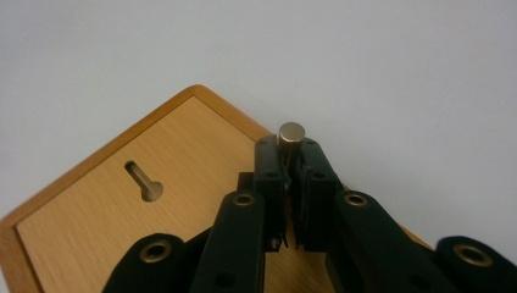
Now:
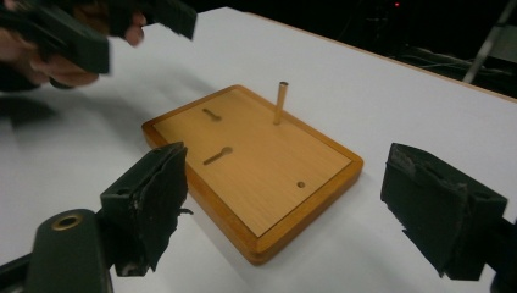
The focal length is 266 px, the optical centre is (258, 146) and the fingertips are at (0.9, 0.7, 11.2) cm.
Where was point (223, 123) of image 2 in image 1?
[164, 201]
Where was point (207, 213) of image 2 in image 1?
out of view
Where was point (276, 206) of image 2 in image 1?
out of view
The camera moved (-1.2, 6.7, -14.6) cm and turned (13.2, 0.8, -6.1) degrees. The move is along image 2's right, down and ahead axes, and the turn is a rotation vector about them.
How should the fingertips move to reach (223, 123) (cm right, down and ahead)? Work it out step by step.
In image 1: (164, 201)
Lens distortion: small
Corrected for the turn = (164, 201) rotated by (-13.2, -0.8, 6.1) degrees = (143, 258)
Parallax in y = 258 − 123 = 135 px
Pixels from centre = 258 − 146 = 112 px
Depth = (focal length × move down − pixels from centre × move ahead) ÷ parallax = (266 × 6.7 − 112 × (-14.6)) ÷ 135 = (1782.2 − (-1635.2)) ÷ 135 = 3417.4 ÷ 135 = 25.3 cm
Right of the camera = (x − centre x) × depth ÷ focal length = (223 − 258) × 25.3 ÷ 266 = -3.3 cm
Down from the camera = (y − centre y) × depth ÷ focal length = (123 − 146) × 25.3 ÷ 266 = -2.2 cm
Offset = (right, down, depth) − fingertips = (-3.3, -2.2, 25.3) − (0.9, 0.7, 11.2) = (-4.2, -2.9, 14.1) cm
Is that point where the fingertips would close? no
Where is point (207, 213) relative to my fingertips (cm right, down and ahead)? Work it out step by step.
In image 1: out of view, so can't triangulate
Depth by eye ≈ 19.6 cm
Right of the camera = (x − centre x) × depth ÷ focal length = (207 − 258) × 19.6 ÷ 266 = -3.8 cm
Down from the camera = (y − centre y) × depth ÷ focal length = (213 − 146) × 19.6 ÷ 266 = 4.9 cm
Offset = (right, down, depth) − fingertips = (-3.8, 4.9, 19.6) − (0.9, 0.7, 11.2) = (-4.7, 4.2, 8.4) cm
Is that point where the fingertips would close? no
